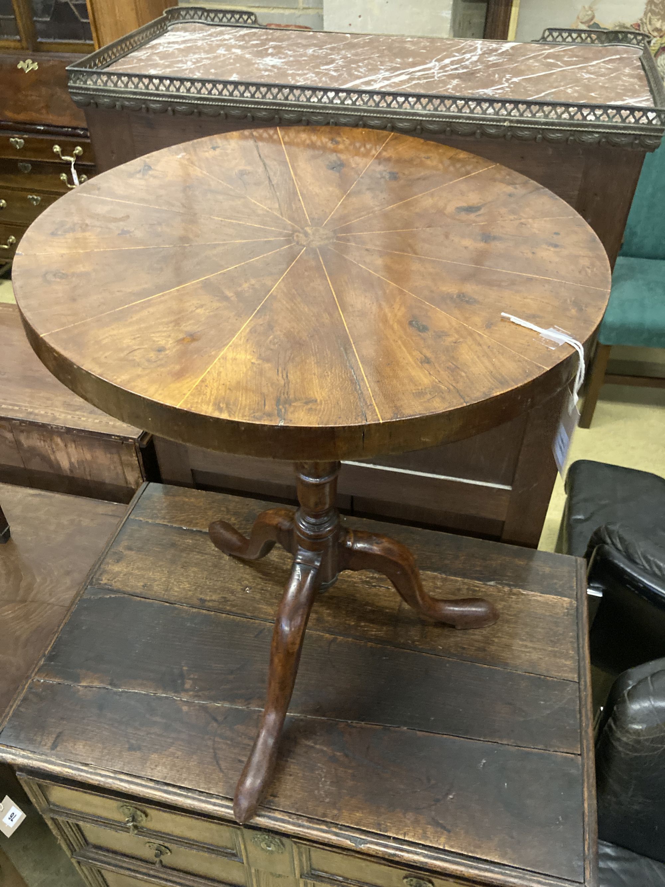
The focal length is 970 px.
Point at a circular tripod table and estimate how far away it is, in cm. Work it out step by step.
Location: (312, 329)
Edge pixels: (20, 308), (584, 340)
Size in the image = √((584 - 20)² + (340 - 308)²) = 565 px
Actual size ≈ 56.9 cm
Depth = focal length × actual size / size in the image = 970 × 56.9 / 565 = 97.7 cm
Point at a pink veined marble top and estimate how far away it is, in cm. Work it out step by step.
Location: (398, 63)
Edge pixels: (114, 63), (642, 76)
Size in the image = √((642 - 114)² + (76 - 63)²) = 528 px
Actual size ≈ 73.1 cm
Depth = focal length × actual size / size in the image = 970 × 73.1 / 528 = 134.3 cm
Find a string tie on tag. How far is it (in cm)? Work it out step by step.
Location: (559, 341)
Edge pixels: (503, 311), (584, 380)
Size in the image = √((584 - 503)² + (380 - 311)²) = 106 px
Actual size ≈ 10.0 cm
Depth = focal length × actual size / size in the image = 970 × 10.0 / 106 = 91.5 cm
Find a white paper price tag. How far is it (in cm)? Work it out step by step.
Location: (565, 432)
Edge pixels: (559, 473), (572, 395)
Size in the image = √((572 - 559)² + (473 - 395)²) = 79 px
Actual size ≈ 8.5 cm
Depth = focal length × actual size / size in the image = 970 × 8.5 / 79 = 104.4 cm
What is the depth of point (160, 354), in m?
0.894
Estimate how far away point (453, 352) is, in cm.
90.1
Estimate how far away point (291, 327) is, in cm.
92.1
